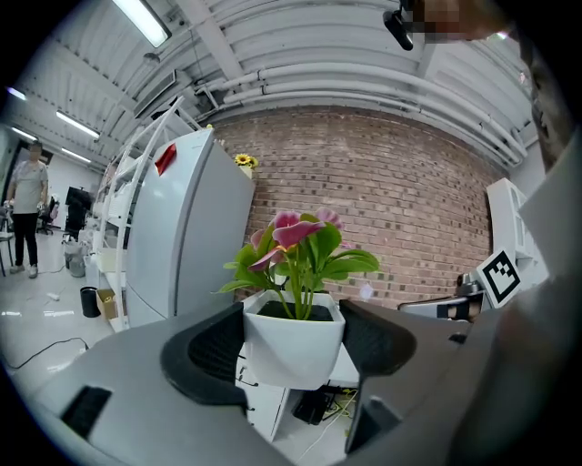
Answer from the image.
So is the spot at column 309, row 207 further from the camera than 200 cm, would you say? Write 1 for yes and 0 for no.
0
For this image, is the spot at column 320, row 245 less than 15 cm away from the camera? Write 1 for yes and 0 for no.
1
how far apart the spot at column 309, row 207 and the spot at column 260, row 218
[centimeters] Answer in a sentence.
distance from the spot at column 309, row 207 to the spot at column 260, row 218 is roughly 38.4 cm
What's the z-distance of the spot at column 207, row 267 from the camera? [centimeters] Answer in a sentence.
The spot at column 207, row 267 has a depth from the camera of 63.7 cm.
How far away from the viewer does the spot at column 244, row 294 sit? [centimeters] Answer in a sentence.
The spot at column 244, row 294 is at a depth of 96.5 cm.
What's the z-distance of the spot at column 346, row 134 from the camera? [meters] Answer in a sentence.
From where the picture was taken, the spot at column 346, row 134 is about 1.012 m away.
